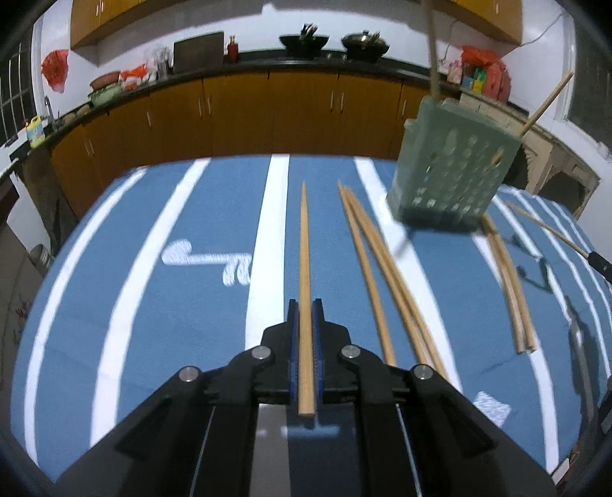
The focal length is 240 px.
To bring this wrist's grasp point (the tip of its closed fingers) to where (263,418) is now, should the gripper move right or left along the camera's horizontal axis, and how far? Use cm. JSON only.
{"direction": "left", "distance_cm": 2.6}

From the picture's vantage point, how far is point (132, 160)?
1270 millimetres

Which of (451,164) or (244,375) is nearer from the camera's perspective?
(244,375)

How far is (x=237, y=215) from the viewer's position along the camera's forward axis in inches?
10.00

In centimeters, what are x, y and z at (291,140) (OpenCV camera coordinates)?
(-8.5, -65.5, 131.2)

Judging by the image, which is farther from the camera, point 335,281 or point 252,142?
point 252,142

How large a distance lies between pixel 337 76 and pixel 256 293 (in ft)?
4.275

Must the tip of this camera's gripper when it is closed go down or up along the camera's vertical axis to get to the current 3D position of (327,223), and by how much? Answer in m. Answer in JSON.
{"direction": "up", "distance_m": 0.063}

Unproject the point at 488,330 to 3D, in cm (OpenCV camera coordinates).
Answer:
(17.0, 7.6, 15.8)

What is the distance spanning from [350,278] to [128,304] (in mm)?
206

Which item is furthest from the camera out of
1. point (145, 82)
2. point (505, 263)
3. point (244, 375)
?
point (145, 82)

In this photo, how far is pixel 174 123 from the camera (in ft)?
3.730

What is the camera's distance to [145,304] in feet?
0.554

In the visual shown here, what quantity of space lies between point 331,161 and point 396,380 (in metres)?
0.335

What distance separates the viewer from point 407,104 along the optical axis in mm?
1115

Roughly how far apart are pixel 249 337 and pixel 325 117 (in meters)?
1.340

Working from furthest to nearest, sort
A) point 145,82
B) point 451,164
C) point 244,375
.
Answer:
point 145,82
point 451,164
point 244,375

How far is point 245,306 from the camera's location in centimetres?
17.8

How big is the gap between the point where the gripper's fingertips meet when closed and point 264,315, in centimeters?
5.5

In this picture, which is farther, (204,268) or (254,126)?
(254,126)

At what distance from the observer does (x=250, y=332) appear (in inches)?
6.40

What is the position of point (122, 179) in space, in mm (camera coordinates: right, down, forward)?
(-334, -127, 319)

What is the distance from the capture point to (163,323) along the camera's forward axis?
0.160 m

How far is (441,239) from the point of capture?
0.240 m

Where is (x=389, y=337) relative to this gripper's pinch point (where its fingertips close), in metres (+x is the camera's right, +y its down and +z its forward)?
(0.063, 0.032, 0.030)

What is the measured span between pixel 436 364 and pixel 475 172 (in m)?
0.196

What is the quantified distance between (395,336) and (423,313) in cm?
3.5
